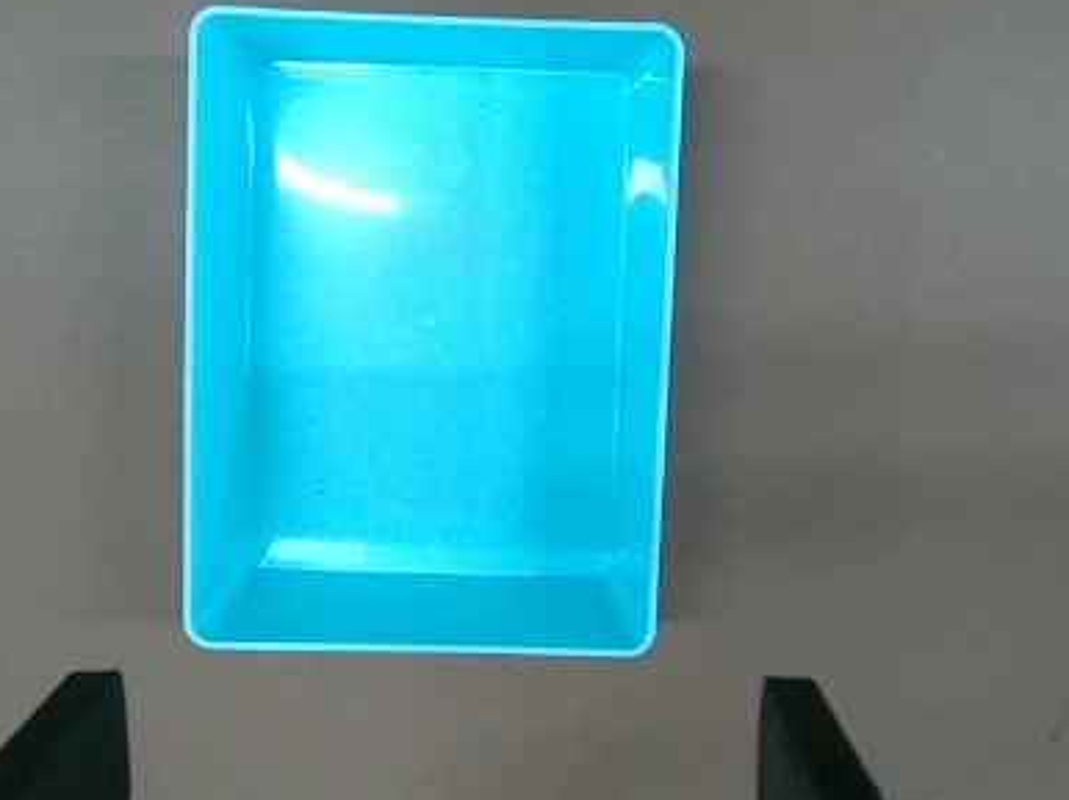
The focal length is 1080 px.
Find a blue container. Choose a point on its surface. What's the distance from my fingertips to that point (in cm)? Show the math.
Where the fingertips would meet: at (442, 738), depth: about 16.4 cm
Blue container: at (430, 197), depth: about 63.0 cm
Ahead = object depth - fingertip depth = 63.0 - 16.4 = 46.6 cm
Right of the fingertips: about -3.6 cm
Down from the fingertips: about -14.1 cm
Straight-line distance = sqrt(ahead^2 + right^2 + down^2) = sqrt(46.6^2 + (-3.6)^2 + (-14.1)^2) = 48.8 cm
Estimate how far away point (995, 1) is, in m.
0.632
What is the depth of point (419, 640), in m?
0.560
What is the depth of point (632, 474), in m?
0.607
